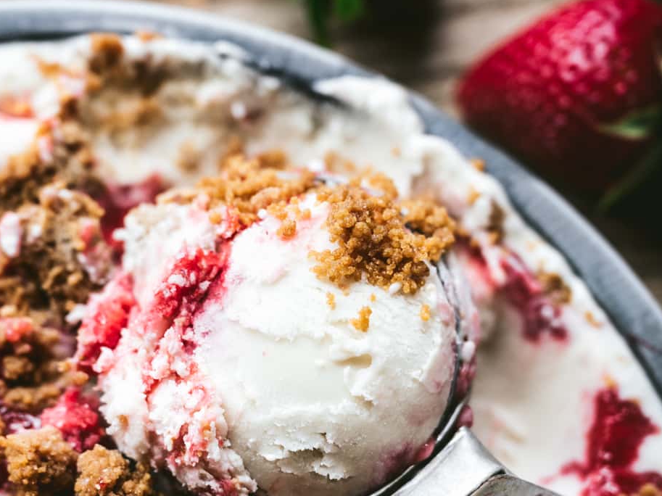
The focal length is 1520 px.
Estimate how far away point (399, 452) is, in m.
0.230
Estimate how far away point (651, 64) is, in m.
0.282
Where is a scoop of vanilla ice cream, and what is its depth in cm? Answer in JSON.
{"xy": [269, 362], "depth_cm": 22.6}
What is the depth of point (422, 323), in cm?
22.8
